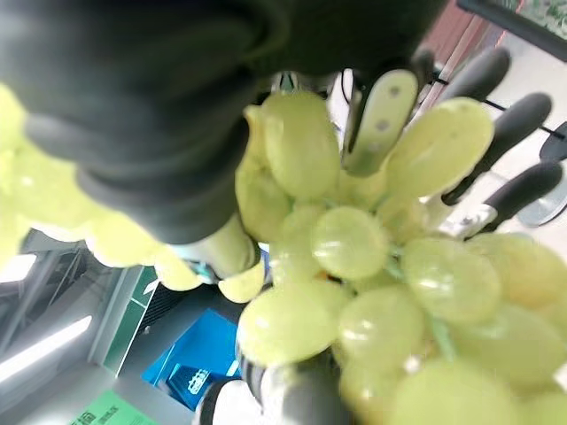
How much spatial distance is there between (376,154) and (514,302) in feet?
0.192

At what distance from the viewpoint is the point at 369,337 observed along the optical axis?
0.082m

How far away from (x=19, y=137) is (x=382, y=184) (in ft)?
0.367

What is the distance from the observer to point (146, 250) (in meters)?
0.102

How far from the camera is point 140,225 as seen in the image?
7.0cm

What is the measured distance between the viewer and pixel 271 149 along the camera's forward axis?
0.087 metres

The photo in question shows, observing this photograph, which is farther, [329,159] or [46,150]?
[329,159]

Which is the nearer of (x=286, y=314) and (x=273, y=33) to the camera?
(x=273, y=33)

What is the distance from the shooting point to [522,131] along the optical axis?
0.461 feet

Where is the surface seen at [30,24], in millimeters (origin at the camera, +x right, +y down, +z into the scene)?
(-32, -27, 37)

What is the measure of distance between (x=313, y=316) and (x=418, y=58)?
0.252ft

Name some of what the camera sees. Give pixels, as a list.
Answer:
- grapes [354,266]

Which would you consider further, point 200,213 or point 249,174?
point 249,174

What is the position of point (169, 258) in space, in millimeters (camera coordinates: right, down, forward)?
(-38, 12, 105)

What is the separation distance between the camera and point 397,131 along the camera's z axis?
82 millimetres

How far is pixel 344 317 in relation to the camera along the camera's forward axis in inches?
3.42

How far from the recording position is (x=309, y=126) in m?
0.084

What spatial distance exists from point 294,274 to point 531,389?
0.070 meters
